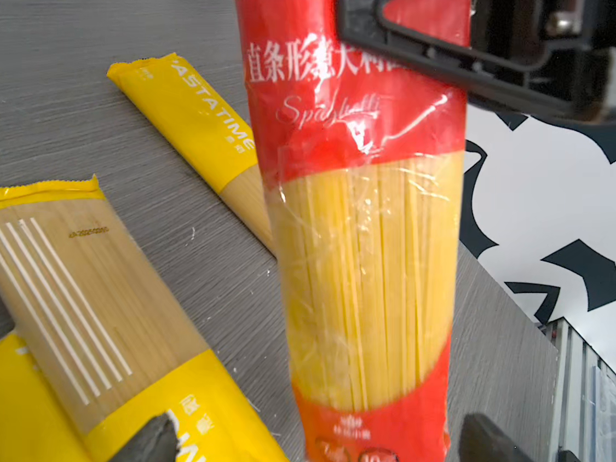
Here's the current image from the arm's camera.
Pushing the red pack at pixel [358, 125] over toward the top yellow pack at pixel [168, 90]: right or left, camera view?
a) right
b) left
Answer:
b
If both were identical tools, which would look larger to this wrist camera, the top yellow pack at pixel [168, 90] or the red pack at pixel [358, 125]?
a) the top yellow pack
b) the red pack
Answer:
b
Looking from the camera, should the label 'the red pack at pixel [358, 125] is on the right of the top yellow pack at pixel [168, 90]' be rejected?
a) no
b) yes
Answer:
a
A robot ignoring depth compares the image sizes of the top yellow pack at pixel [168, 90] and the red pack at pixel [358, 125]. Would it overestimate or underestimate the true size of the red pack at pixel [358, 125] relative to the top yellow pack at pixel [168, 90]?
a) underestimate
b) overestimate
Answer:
b
